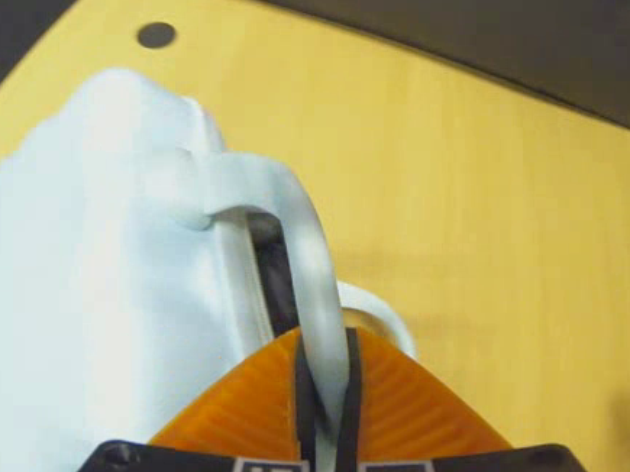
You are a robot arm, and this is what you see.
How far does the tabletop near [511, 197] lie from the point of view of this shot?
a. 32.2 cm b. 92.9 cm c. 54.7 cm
c
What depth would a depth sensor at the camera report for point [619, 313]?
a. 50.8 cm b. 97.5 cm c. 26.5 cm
a
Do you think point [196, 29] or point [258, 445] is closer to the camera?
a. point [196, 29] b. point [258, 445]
b
